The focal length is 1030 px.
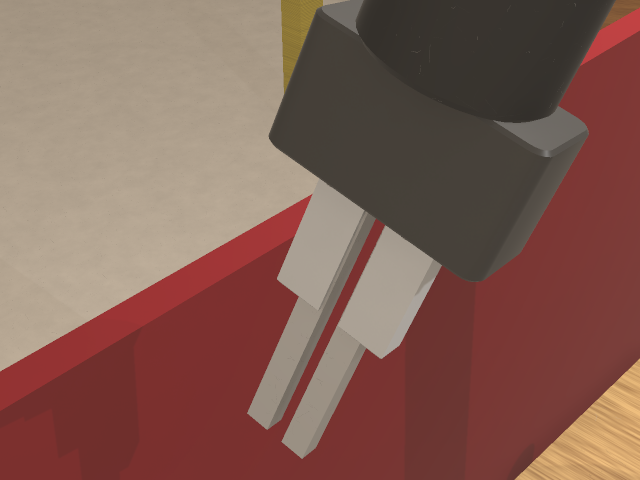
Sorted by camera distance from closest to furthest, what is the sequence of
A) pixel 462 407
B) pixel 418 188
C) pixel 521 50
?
pixel 521 50
pixel 418 188
pixel 462 407

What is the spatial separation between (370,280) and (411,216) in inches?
1.76

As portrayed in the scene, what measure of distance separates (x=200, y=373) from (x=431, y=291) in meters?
0.187

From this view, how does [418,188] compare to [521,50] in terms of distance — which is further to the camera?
[418,188]

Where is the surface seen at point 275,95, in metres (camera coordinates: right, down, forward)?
(-0.137, -0.446, 3.184)

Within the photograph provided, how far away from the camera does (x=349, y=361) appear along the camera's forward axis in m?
0.405

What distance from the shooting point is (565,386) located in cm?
86.2

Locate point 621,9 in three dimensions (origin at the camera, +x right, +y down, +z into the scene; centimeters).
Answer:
(100.2, -76.6, 343.3)

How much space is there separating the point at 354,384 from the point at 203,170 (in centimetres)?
226.3

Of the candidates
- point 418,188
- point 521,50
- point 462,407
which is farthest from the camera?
point 462,407

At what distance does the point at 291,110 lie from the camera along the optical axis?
1.193 feet

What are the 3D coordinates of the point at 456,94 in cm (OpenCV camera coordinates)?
(4.2, -4.4, 31.4)

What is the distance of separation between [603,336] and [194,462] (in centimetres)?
48.0

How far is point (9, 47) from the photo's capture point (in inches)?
137.60

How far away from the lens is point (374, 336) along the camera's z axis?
39.2 centimetres

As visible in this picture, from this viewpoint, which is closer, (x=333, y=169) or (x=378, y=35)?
(x=378, y=35)

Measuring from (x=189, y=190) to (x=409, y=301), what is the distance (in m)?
2.394

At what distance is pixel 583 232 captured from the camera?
2.496ft

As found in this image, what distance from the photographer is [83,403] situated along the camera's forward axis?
43.7 cm

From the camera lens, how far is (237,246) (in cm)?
49.3

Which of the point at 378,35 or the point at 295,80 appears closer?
the point at 378,35

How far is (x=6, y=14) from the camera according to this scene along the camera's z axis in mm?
3730

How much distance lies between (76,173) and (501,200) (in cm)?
259.4
